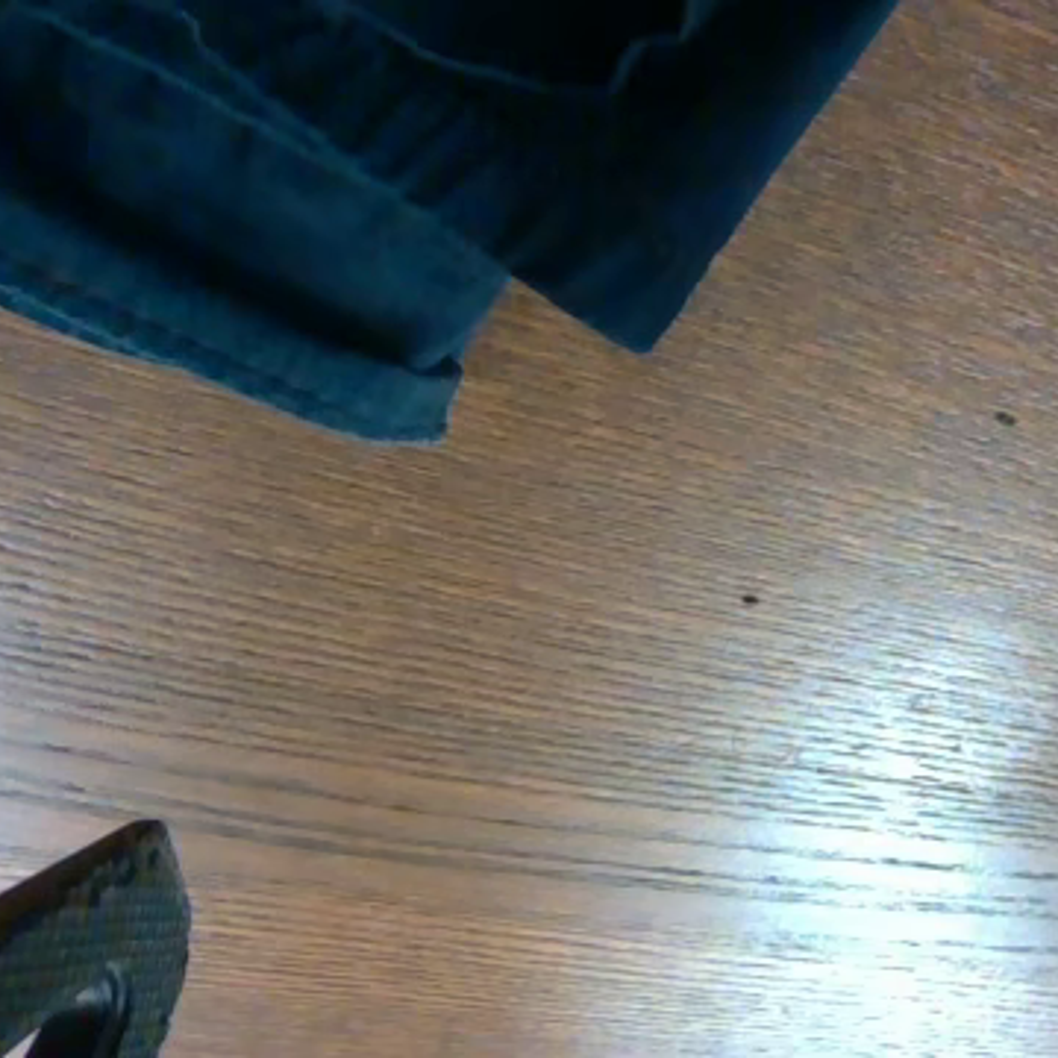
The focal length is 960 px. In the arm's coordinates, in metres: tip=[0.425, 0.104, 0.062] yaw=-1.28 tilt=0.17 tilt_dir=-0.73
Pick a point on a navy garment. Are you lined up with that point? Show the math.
Navy garment: pixel (251, 186)
Going straight down, the gripper lands at: (591, 580)
Gap right in the picture ≈ -0.037 m
Gap up in the picture ≈ 0.063 m
Picture right, in the arm's axes = (cos(yaw), sin(yaw)) = (cos(-1.28), sin(-1.28)) = (0.287, -0.958)
Picture up, in the arm's axes = (-sin(yaw), cos(yaw)) = (0.958, 0.287)
Move = gap right × picture right + gap up × picture up = -0.037 × (0.287, -0.958) + 0.063 × (0.958, 0.287) = (0.050, 0.054) m
Goal = tip + move = (0.425, 0.104) + (0.050, 0.054) = (0.475, 0.158) m
Length of the move = √(0.050² + 0.054²) = 0.074 m
Lined up (within 0.02 m)? 0.074 ≥ 0.02, so no
